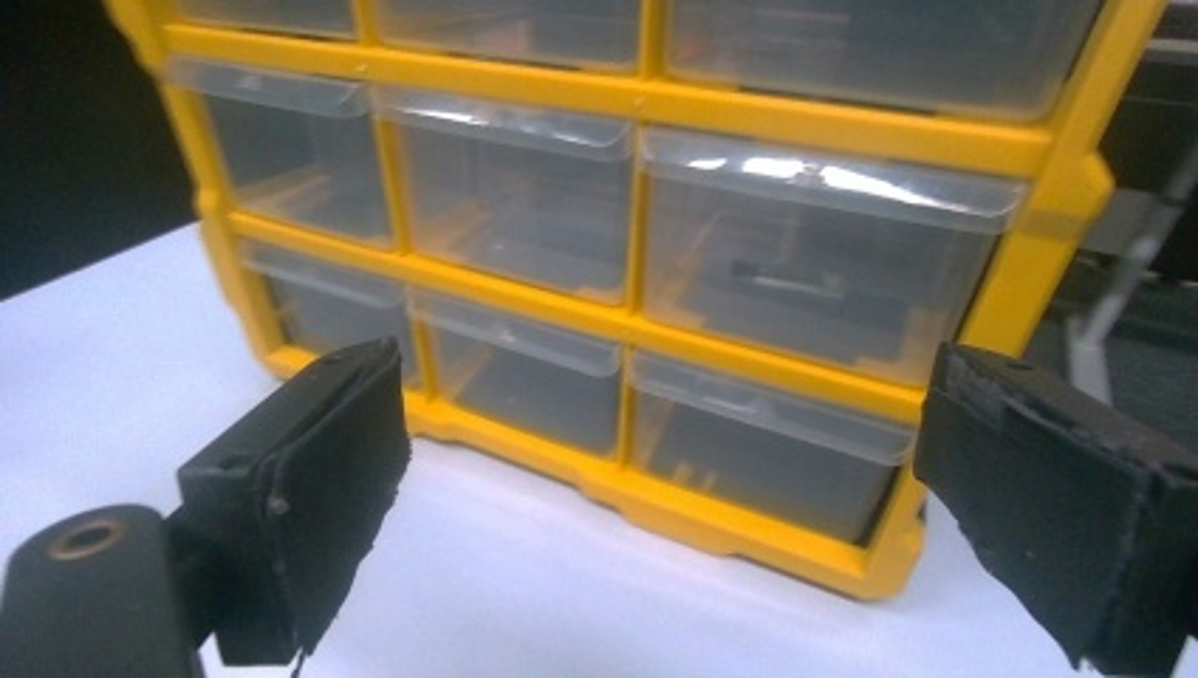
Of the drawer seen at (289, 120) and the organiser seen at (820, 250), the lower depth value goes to the organiser.
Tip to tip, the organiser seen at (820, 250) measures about 11.3 centimetres.
